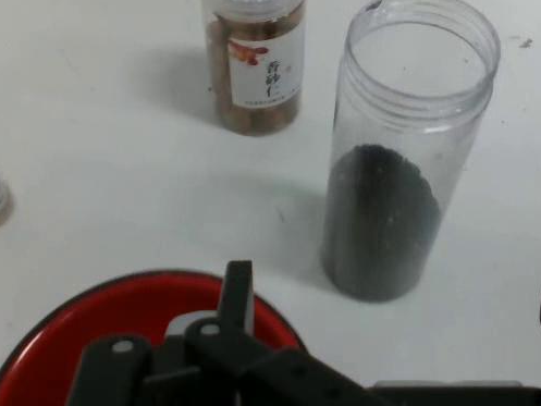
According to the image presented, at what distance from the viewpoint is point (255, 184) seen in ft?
1.435

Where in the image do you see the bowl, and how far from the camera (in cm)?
(63, 348), 32.6 cm

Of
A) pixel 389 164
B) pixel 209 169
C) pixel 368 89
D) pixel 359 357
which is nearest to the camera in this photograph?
pixel 368 89

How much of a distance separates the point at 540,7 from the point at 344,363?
339mm

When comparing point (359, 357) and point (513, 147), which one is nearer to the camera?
point (359, 357)

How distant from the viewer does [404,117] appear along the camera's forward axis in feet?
0.849

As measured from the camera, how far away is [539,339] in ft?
1.229

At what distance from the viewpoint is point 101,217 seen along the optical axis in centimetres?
42.6

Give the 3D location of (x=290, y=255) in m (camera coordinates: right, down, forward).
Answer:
(0.012, 0.033, 0.408)

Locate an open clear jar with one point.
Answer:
(400, 140)

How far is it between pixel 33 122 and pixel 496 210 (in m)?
0.321

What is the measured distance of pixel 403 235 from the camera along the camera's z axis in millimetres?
328

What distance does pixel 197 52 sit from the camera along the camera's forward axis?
504 mm

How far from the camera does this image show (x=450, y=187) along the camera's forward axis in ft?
1.022

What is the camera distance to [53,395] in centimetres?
32.4

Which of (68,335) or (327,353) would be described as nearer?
(68,335)

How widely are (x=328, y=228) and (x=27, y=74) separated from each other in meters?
0.268

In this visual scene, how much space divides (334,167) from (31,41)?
306 mm

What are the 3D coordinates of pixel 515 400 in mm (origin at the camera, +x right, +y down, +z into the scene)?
(42, 34, 112)
